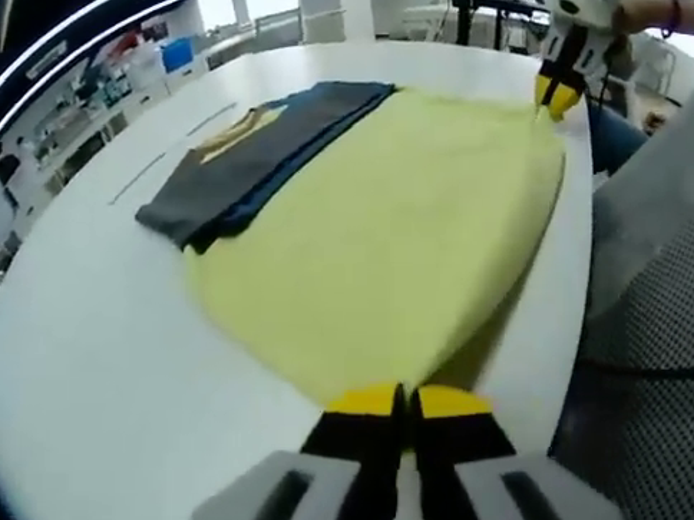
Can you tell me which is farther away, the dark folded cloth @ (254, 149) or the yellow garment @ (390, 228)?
the dark folded cloth
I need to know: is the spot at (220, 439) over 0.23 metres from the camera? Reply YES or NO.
NO
